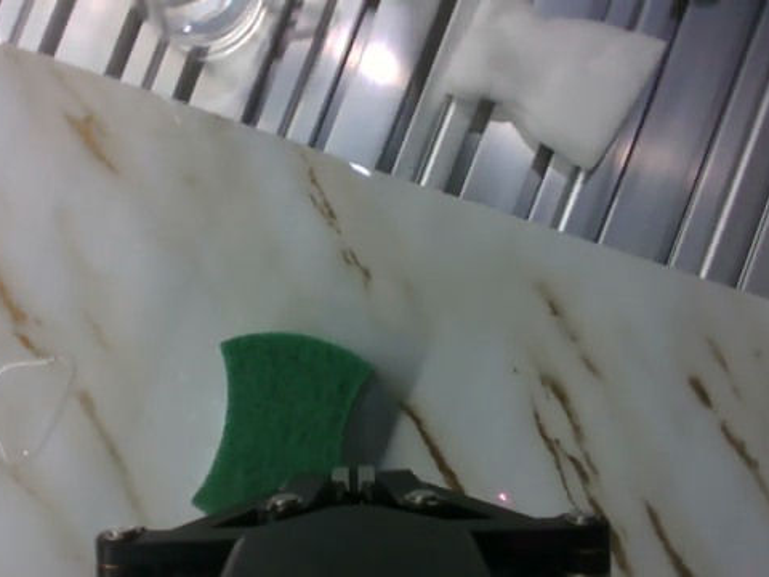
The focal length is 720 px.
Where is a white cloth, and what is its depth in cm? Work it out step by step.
Position in the image: (563, 69)
Edges: (468, 29), (628, 109)
Size in the image = √((628 - 468)² + (109 - 29)²) = 179 px
Actual size ≈ 9.2 cm
Depth = focal length · actual size / size in the image = 720 · 9.2 / 179 = 37.0 cm
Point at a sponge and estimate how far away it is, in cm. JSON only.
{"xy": [295, 377], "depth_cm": 36.5}
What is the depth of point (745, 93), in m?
0.396
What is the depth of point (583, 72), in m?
0.370
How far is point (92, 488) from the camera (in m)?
0.395
